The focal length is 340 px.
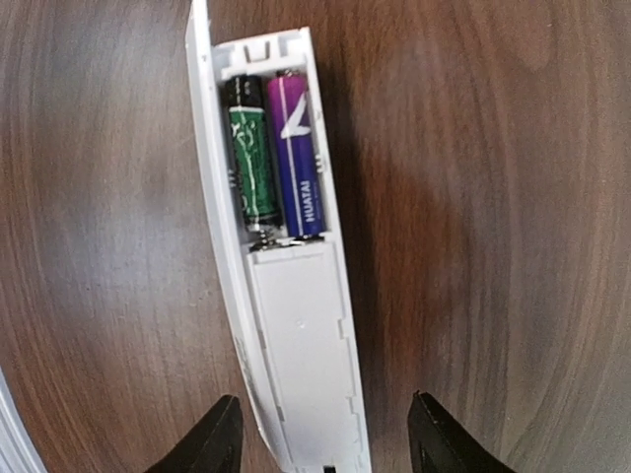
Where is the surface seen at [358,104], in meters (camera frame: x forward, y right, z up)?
(0.103, 0.012, 0.042)

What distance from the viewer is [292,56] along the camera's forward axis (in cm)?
8.0

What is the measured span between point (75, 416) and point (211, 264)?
0.119 m

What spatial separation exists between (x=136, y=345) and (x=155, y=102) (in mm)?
92

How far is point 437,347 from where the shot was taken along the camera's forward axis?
114mm

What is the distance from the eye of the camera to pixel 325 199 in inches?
3.38

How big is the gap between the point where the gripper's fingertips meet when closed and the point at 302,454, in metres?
0.020

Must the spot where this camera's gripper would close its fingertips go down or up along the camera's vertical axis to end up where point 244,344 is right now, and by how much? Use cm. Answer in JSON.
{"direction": "up", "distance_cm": 2.3}

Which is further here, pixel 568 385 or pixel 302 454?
pixel 568 385

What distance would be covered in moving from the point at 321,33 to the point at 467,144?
0.063 m

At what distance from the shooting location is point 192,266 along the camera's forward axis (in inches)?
4.31

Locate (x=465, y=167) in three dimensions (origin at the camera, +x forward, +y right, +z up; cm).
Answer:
(10.6, 5.0, 2.3)

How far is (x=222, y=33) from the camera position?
0.325ft

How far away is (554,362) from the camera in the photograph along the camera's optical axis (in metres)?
0.117

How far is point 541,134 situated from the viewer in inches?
4.11

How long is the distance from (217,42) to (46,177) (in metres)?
0.088

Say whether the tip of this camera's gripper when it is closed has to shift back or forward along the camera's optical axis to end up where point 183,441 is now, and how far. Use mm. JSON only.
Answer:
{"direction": "back", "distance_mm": 29}

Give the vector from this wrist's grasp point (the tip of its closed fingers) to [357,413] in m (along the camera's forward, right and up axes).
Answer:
(0.001, 0.010, -0.001)

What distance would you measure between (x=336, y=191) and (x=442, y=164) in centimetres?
3.7

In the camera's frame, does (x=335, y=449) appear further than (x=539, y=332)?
No

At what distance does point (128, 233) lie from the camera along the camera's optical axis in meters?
0.108

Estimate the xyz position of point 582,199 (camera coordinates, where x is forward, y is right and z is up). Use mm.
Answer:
(108, 108, 14)

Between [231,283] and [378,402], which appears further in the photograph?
[378,402]

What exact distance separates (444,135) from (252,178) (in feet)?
0.215

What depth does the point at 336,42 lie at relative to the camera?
0.329ft
